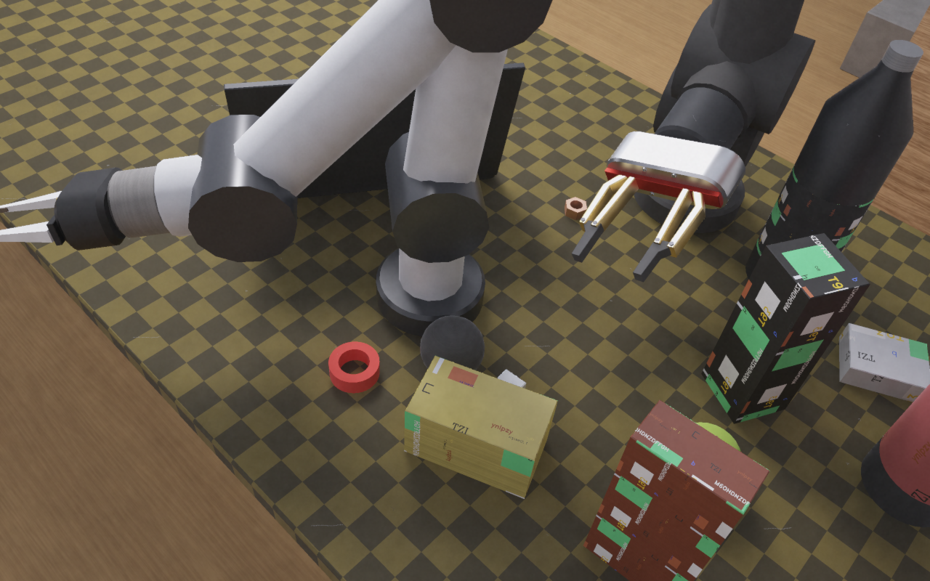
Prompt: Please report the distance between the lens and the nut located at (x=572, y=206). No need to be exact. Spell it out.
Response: Forty inches.

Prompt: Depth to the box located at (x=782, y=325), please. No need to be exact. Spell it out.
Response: Twenty-seven inches.

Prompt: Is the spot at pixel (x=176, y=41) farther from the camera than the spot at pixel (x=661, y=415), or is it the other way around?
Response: The spot at pixel (x=176, y=41).

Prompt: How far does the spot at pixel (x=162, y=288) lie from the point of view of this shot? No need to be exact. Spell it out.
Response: Thirty-four inches.

